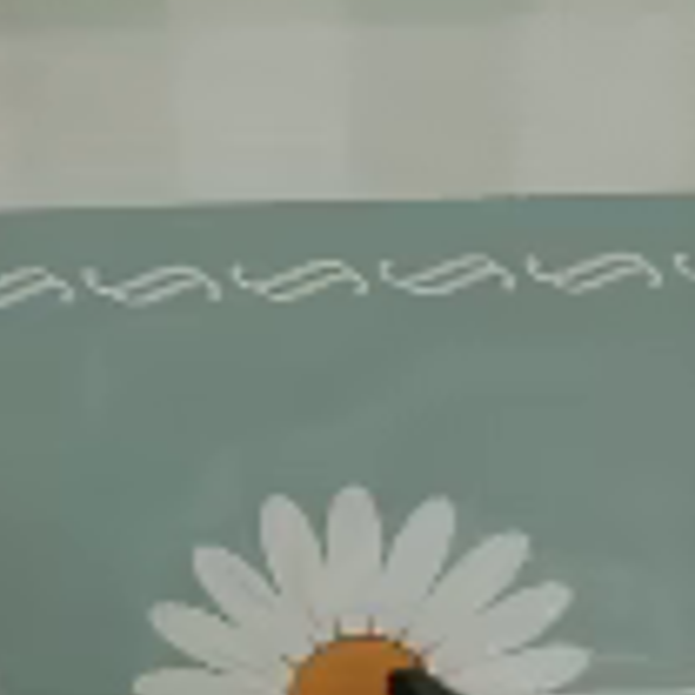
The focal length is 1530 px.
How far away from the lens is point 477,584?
0.421 metres

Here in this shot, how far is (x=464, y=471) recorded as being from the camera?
407 mm

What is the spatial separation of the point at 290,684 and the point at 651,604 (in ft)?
0.333

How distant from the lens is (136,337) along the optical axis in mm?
383

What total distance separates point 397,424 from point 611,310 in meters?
0.061

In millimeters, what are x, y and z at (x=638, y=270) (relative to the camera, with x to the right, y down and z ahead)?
(72, -19, 392)

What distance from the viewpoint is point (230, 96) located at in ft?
1.186

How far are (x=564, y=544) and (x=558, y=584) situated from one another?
0.041ft

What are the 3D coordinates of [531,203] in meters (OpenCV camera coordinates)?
(0.044, -0.035, 0.382)

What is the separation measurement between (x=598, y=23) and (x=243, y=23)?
8.2cm

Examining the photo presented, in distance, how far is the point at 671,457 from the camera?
413mm

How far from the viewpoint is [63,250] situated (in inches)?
14.63

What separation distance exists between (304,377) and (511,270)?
0.058 meters

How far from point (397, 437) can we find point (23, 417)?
9.7 centimetres

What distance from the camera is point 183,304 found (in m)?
0.381

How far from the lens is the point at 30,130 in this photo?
35.9 cm

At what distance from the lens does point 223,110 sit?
362 mm

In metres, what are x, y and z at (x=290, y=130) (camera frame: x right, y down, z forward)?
(-0.014, -0.051, 0.366)
